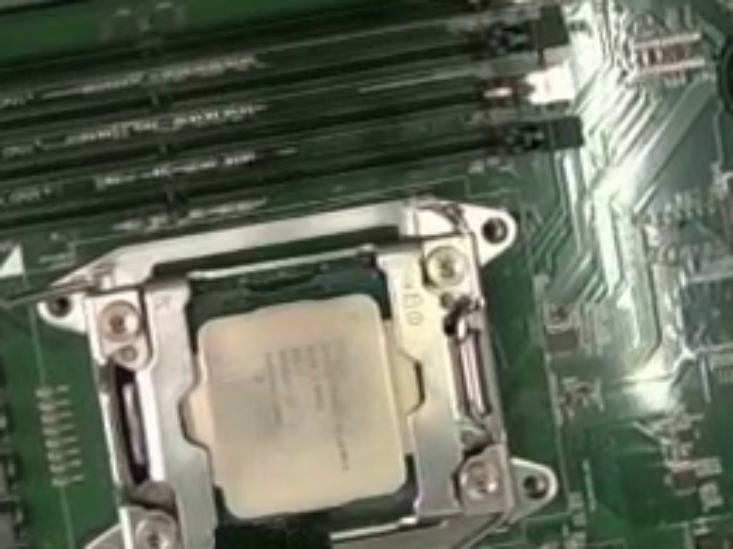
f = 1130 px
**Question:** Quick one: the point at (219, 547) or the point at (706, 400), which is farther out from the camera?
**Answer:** My answer is the point at (706, 400).

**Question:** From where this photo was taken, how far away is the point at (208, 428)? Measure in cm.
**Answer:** I'd say 23.7 centimetres.

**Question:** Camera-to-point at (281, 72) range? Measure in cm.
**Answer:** Close to 23.4 centimetres.

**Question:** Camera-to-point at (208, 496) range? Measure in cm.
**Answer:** I'd estimate 23.8 centimetres.

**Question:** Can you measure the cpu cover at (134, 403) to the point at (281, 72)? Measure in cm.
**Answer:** About 7.6 centimetres.

